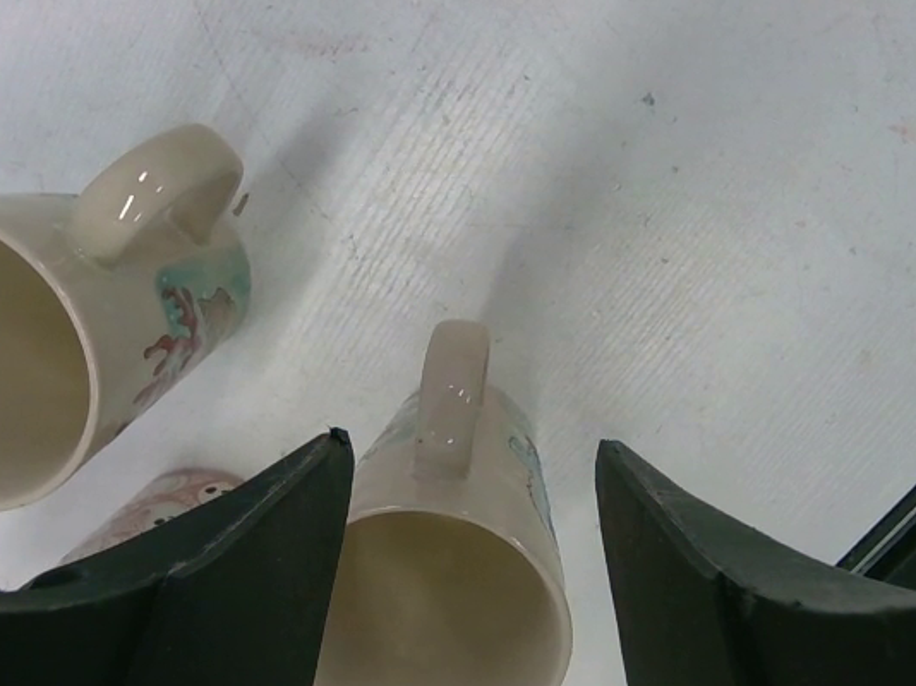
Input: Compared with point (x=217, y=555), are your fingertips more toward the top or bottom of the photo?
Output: The fingertips are nearer the top of the photo than point (x=217, y=555).
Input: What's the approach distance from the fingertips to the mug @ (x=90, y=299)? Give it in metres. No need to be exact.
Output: Something like 0.05 metres.
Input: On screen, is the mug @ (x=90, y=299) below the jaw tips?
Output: No.
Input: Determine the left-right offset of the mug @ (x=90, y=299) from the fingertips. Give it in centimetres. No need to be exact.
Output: My estimate is 11 centimetres to the left.
